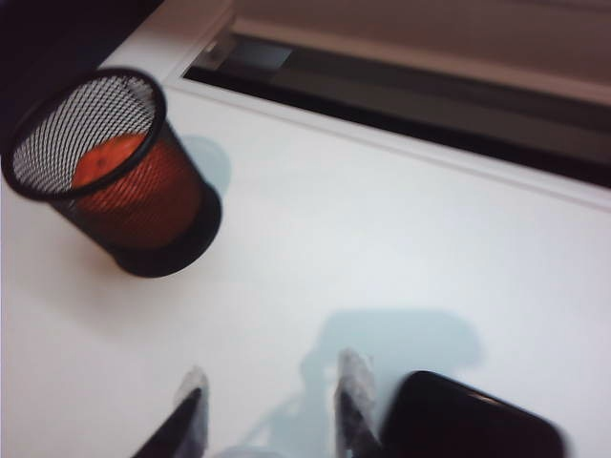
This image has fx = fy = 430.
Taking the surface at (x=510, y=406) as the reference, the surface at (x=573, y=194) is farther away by 6.0 cm.
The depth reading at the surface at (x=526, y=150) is 28.5 cm.
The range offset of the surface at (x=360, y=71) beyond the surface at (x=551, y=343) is 12.9 cm.
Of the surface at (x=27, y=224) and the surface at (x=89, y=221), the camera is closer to the surface at (x=89, y=221).
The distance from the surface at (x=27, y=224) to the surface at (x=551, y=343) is 36.8 cm.
